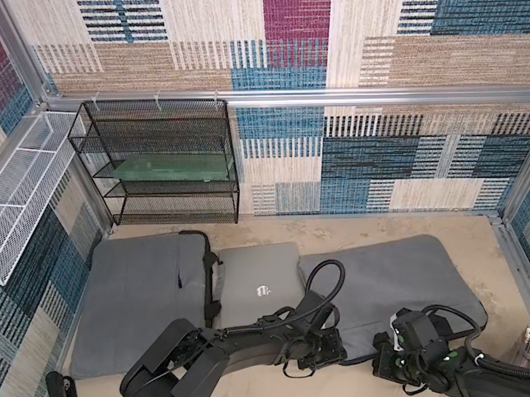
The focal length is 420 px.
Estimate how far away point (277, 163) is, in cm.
113.6
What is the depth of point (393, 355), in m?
0.824
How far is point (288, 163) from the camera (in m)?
1.137
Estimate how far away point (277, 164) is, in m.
1.138
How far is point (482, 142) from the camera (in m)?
1.094
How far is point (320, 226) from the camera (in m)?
1.214
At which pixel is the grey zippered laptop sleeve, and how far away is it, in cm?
(178, 273), 107.5 cm
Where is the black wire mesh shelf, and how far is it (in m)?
(172, 168), 0.955 m
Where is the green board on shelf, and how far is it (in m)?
(172, 168), 0.955 m
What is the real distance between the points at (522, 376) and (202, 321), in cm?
66.4
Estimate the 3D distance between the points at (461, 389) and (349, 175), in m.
0.697
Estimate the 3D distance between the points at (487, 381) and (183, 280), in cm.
73.8
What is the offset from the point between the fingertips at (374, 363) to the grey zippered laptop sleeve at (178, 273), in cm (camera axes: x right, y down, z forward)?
-47.2, -19.3, 15.6
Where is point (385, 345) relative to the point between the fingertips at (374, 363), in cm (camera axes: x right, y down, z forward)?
0.5, -5.9, -9.2
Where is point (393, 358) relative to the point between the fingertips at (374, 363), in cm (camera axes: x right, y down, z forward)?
1.7, -3.7, -10.3
